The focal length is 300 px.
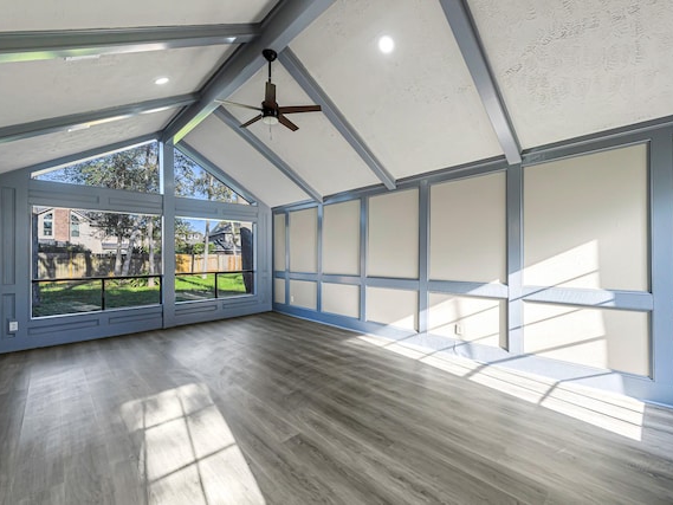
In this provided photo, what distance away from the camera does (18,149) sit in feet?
12.3

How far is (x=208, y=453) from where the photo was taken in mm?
2070

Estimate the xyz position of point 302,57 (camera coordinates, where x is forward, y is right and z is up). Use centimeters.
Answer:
(342, -38, 222)

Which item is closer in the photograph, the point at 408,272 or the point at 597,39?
the point at 597,39

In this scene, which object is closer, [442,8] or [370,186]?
[442,8]

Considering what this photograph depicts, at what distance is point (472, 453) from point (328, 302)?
4129 millimetres

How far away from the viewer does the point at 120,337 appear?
503 centimetres

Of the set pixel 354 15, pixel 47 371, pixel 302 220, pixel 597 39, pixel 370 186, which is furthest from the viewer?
pixel 302 220

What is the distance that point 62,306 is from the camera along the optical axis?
4.81 meters

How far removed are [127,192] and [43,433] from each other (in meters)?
4.12

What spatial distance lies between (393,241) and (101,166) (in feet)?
16.6

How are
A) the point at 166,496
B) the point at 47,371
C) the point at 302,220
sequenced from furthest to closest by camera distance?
the point at 302,220 > the point at 47,371 > the point at 166,496

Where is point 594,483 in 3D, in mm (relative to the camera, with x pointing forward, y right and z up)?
(1750, 1561, -1392)

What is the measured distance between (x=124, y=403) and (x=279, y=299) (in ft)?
14.6

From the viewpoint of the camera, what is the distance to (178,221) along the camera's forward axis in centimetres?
594

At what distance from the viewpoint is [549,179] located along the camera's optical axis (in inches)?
129

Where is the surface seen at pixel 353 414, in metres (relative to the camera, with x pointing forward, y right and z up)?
(2.57, 0.15, -1.40)

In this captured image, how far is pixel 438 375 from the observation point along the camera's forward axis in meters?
3.43

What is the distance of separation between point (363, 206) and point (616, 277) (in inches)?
139

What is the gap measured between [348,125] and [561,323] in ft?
11.5

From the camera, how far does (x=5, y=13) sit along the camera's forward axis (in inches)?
71.5

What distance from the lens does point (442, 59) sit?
2.88 m

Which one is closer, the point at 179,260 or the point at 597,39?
the point at 597,39
